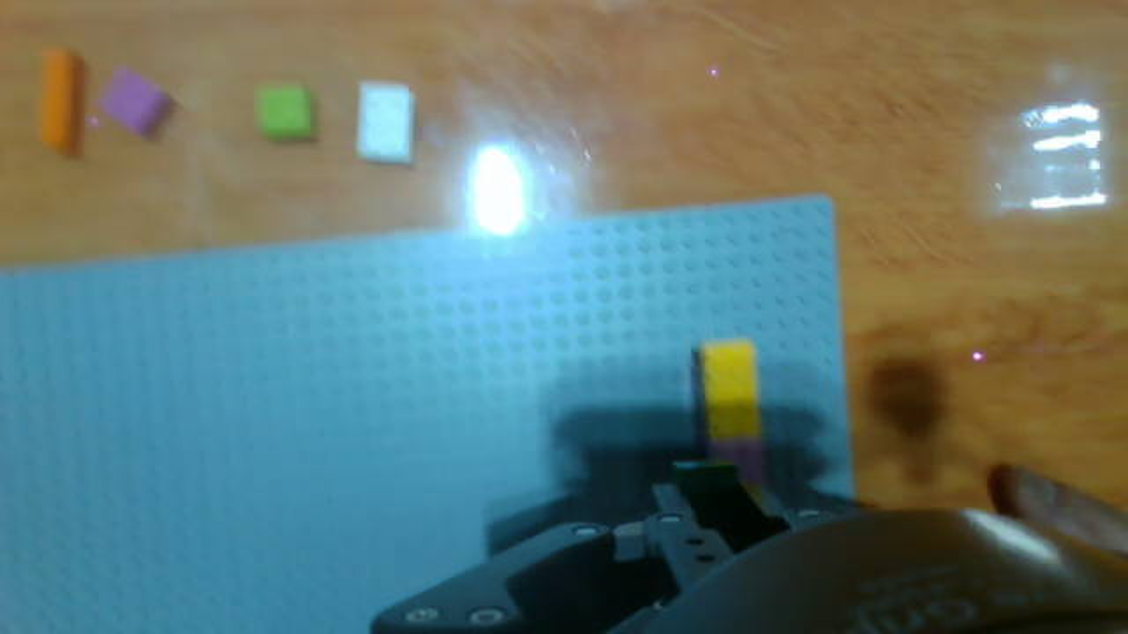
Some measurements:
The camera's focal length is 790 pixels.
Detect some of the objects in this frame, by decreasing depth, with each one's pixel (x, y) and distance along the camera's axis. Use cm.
- blue building baseplate: [314, 437]; 27.4 cm
- white toy block: [386, 110]; 26.7 cm
- yellow toy block: [728, 368]; 26.5 cm
- purple toy block: [748, 455]; 26.5 cm
- purple toy block: [133, 101]; 26.1 cm
- orange toy block: [64, 71]; 26.1 cm

